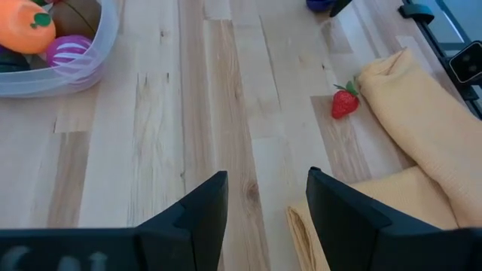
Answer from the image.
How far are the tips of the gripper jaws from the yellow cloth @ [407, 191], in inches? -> Looks like 9.1 inches.
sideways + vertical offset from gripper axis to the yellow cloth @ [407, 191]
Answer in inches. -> Move 6.6 inches right and 3.5 inches down.
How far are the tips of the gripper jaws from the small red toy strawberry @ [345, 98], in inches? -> Looks like 8.9 inches.
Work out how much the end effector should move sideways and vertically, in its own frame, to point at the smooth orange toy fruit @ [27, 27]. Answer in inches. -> You'd move 8.6 inches left and 3.0 inches up.
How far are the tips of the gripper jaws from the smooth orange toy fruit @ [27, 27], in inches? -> Looks like 11.1 inches.
